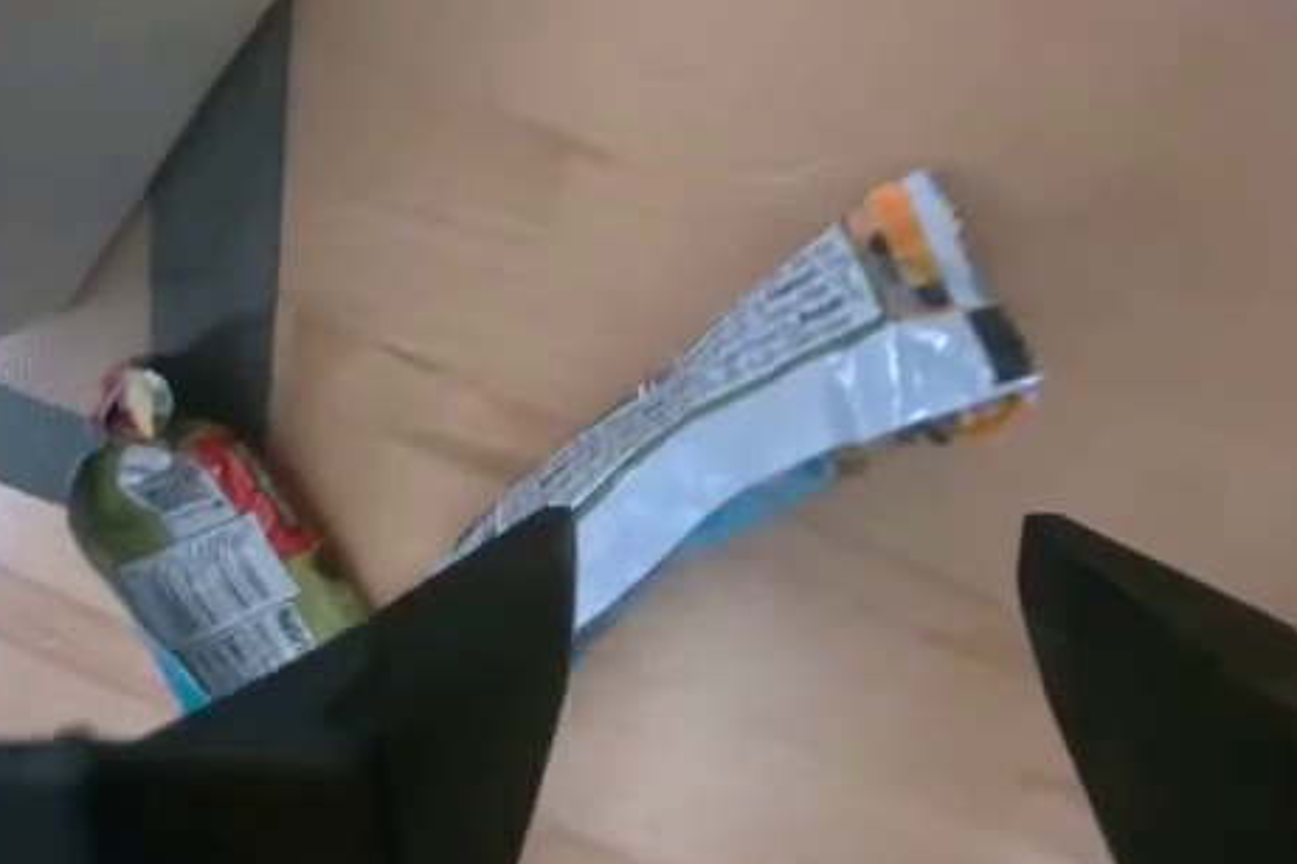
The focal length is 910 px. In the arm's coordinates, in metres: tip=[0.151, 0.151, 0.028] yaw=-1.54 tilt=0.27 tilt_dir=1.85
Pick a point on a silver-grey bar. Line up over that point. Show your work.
Silver-grey bar: pixel (758, 420)
Where the gripper would land: (841, 459)
Error right in the image ~ -0.012 m
Error up in the image ~ 0.003 m
Image right, in the arm's axes = (cos(yaw), sin(yaw)) = (cos(-1.54), sin(-1.54)) = (0.031, -1.000)
Image up, in the arm's axes = (-sin(yaw), cos(yaw)) = (1.000, 0.031)
Move = error right * image right + error up * image up = -0.012 * (0.031, -1.000) + 0.003 * (1.000, 0.031) = (0.003, 0.012) m
Goal = tip + move = (0.151, 0.151) + (0.003, 0.012) = (0.154, 0.163) m
Distance to move = sqrt(0.003**2 + 0.012**2) = 0.012 m
Already lined up (within 0.02 m)? 0.012 < 0.02, so yes
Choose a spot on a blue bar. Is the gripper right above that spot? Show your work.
Blue bar: pixel (198, 561)
Where the gripper would land: (841, 459)
Error right in the image ~ -0.112 m
Error up in the image ~ -0.034 m
Image right, in the arm's axes = (cos(yaw), sin(yaw)) = (cos(-1.54), sin(-1.54)) = (0.031, -1.000)
Image up, in the arm's axes = (-sin(yaw), cos(yaw)) = (1.000, 0.031)
Move = error right * image right + error up * image up = -0.112 * (0.031, -1.000) + (-0.034) * (1.000, 0.031) = (-0.037, 0.111) m
Goal = tip + move = (0.151, 0.151) + (-0.037, 0.111) = (0.114, 0.262) m
Distance to move = sqrt((-0.037)**2 + 0.111**2) = 0.117 m
Lined up (within 0.02 m)? 0.117 >= 0.02, so no
